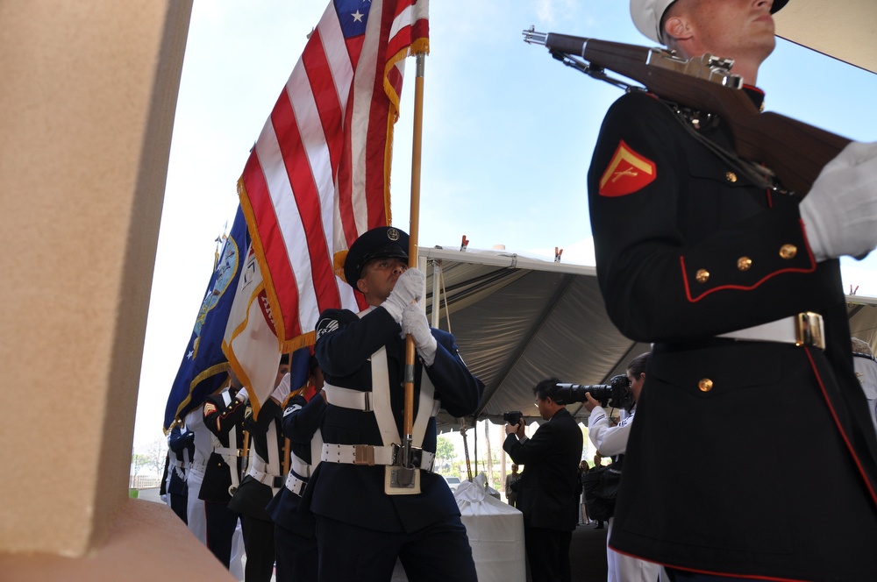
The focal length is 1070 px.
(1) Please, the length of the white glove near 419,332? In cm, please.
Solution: Probably 20 cm.
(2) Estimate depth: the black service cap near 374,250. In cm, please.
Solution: Depth: 369 cm.
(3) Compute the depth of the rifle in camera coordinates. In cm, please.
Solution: 216 cm or so.
